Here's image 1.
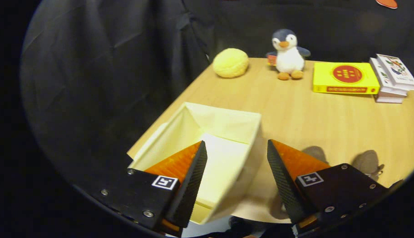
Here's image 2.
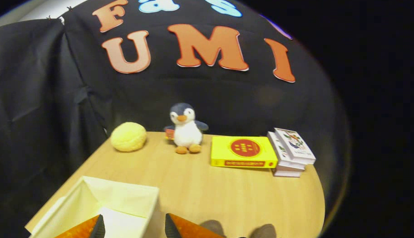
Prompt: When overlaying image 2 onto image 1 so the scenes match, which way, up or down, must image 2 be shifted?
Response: up

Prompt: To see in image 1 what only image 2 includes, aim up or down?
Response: up

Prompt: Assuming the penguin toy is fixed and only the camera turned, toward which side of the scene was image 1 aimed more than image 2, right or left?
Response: left

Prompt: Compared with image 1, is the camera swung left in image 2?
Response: no

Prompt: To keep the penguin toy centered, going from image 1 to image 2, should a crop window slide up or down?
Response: down

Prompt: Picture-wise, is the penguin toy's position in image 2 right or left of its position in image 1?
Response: left

